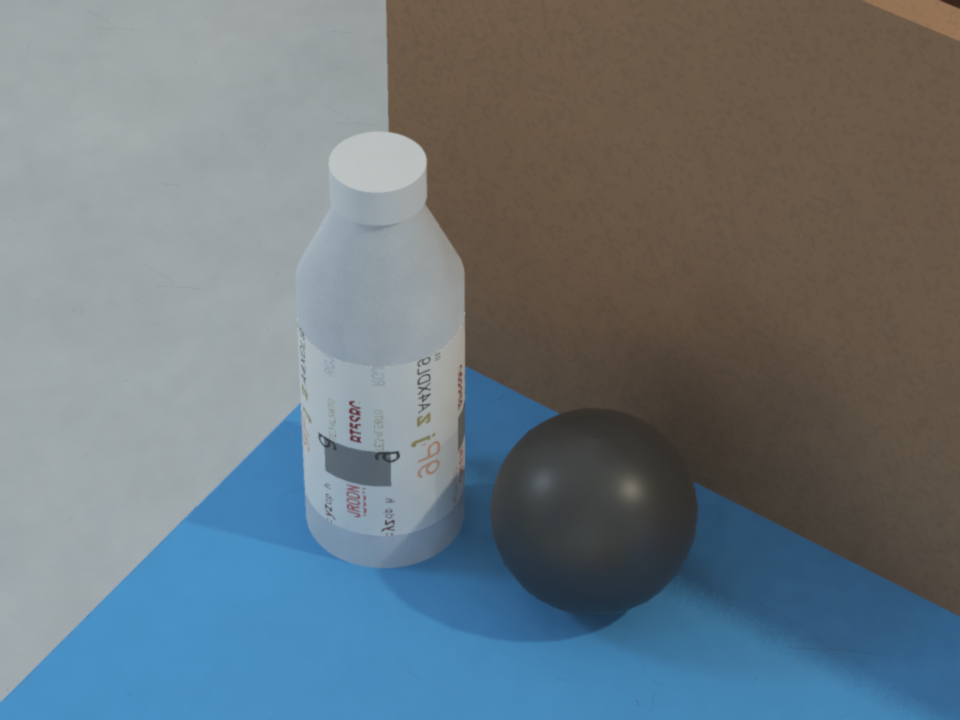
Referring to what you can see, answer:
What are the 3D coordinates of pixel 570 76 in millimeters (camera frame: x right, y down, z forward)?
(29, -90, 1053)

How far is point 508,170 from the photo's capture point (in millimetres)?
1097

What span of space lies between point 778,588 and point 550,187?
15.1 centimetres

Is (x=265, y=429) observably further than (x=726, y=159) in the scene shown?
Yes

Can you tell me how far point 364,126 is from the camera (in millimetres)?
2535

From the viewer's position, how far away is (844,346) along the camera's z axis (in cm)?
104.3

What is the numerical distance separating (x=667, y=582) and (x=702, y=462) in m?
0.071

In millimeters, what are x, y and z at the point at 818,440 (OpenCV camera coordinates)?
(110, 26, 1075)

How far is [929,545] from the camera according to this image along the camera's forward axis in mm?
1069

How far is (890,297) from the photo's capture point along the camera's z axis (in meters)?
1.018

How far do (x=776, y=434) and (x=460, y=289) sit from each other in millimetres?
122

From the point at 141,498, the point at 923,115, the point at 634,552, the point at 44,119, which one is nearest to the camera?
the point at 923,115

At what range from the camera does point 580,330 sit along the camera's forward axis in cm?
111.9

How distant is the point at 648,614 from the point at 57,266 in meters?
1.388

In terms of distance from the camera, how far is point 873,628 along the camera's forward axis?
3.527ft

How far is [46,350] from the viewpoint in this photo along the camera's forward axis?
7.685 ft

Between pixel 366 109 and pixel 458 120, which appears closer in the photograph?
pixel 458 120
